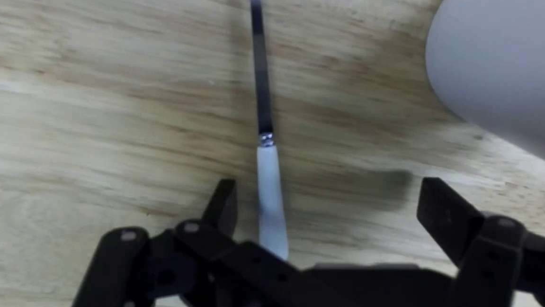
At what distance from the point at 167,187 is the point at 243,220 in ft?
0.12

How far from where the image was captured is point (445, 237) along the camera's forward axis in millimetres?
140

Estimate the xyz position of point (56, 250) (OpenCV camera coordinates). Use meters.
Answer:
(-0.097, 0.044, 0.154)

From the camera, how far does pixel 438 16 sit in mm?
138

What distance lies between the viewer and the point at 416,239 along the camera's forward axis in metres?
0.18

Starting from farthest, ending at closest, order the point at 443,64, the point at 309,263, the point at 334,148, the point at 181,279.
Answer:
the point at 309,263 → the point at 334,148 → the point at 443,64 → the point at 181,279

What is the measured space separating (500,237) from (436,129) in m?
0.06

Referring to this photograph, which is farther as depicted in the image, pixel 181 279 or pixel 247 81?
pixel 247 81

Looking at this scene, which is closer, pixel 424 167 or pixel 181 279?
pixel 181 279

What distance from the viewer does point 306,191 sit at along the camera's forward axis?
16.1 centimetres

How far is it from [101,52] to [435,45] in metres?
0.13

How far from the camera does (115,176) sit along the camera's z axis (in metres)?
0.15

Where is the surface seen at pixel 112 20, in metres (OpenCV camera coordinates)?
(-0.058, -0.048, 0.124)

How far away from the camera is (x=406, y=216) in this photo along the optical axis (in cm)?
17.5

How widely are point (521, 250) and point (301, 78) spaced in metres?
0.09

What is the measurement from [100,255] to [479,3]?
14.4cm

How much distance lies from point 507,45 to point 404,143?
0.206 ft

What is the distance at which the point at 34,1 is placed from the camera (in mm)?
118

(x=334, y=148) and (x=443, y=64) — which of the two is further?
(x=334, y=148)

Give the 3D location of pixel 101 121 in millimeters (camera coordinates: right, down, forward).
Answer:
(-68, -13, 137)

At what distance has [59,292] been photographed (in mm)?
162

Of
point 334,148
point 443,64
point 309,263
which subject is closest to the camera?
point 443,64

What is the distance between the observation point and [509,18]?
10.4 cm
